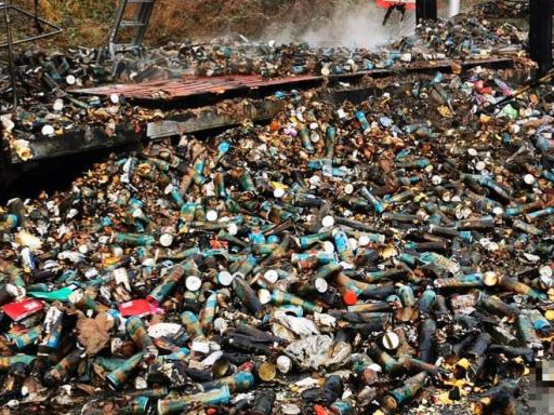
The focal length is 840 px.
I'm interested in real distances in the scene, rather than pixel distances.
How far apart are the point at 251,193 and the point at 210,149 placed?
775 mm

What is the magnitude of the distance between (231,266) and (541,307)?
6.55ft

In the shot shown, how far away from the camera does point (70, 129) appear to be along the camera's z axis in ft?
22.6

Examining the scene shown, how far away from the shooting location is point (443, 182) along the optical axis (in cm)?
753

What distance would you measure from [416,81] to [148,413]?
5.94 meters

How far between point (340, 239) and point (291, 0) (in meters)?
13.7

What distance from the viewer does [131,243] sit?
6119 mm

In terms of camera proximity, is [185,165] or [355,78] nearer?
[185,165]

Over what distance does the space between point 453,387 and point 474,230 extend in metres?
2.54

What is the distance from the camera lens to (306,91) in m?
8.36

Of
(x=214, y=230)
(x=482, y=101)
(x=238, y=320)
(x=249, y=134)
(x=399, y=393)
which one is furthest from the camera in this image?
(x=482, y=101)

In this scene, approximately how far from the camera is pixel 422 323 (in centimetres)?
478

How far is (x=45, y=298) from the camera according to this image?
5.20 metres

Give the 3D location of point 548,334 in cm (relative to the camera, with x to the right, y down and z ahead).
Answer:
(155, 73, 469)

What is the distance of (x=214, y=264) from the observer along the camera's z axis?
556 centimetres

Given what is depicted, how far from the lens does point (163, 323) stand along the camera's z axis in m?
4.87

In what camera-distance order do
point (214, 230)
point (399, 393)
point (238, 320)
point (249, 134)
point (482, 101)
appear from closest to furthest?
point (399, 393) < point (238, 320) < point (214, 230) < point (249, 134) < point (482, 101)

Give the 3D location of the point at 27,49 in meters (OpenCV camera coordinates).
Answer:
(-3.31, -2.14, 11.67)

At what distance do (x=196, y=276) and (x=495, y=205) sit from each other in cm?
299

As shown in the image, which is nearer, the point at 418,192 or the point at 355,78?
the point at 418,192

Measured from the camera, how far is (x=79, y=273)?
5.68m

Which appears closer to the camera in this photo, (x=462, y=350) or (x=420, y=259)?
(x=462, y=350)

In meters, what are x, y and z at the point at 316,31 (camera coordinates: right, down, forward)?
(0.81, -3.59, 17.00)
